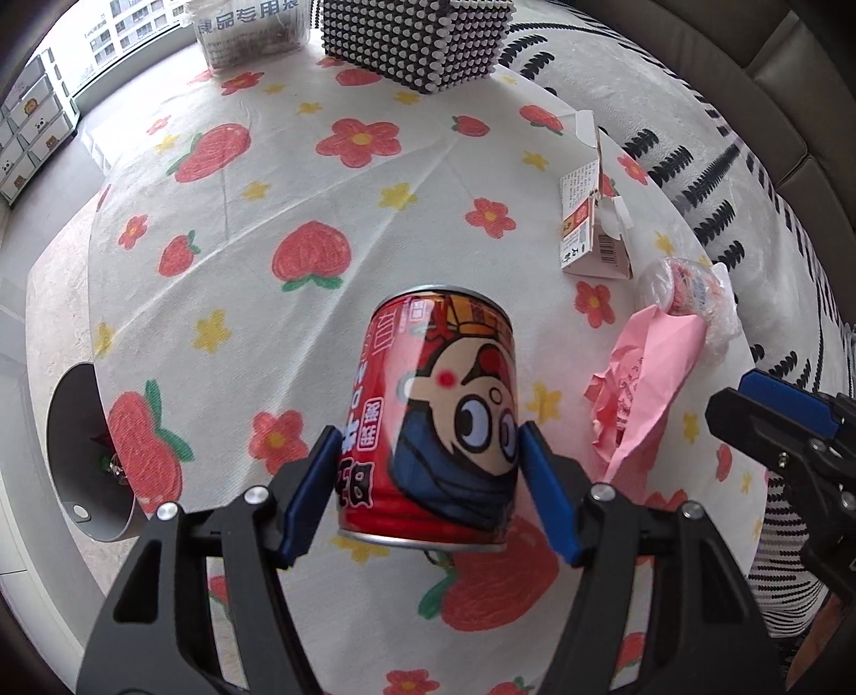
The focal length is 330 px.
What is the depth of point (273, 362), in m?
0.164
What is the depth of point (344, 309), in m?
0.178
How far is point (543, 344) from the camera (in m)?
0.191
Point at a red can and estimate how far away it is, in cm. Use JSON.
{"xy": [429, 447], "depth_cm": 8.8}
